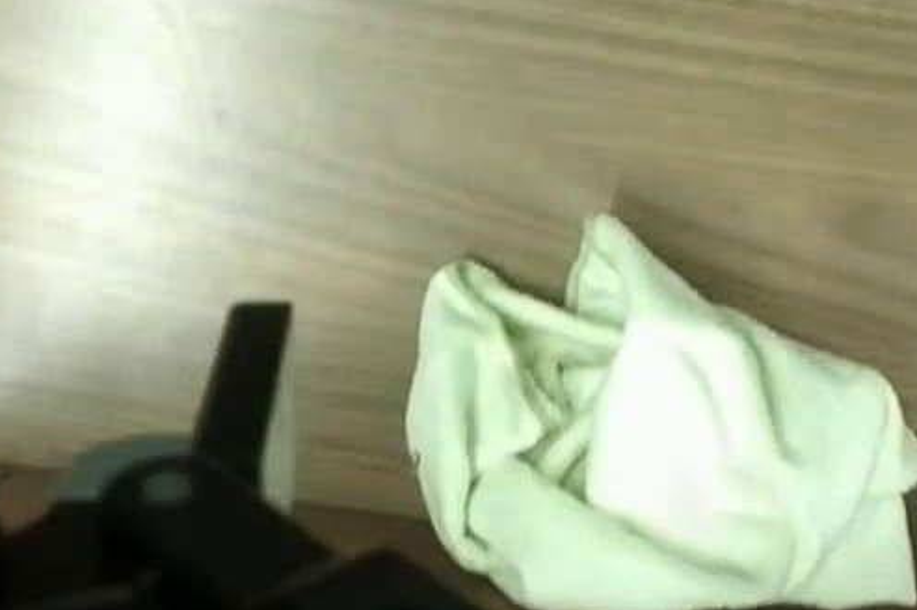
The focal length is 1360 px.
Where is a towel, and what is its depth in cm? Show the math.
Position in the image: (668, 458)
Opposite edges: (408, 417), (901, 417)
Size in pixels = 901 − 408 = 493 px
Actual size ≈ 17.4 cm
Distance = focal length × actual size / size in pixels = 1360 × 17.4 / 493 = 48.0 cm
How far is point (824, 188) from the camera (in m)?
0.532
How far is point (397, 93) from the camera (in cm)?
54.8
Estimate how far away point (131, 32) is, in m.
0.558
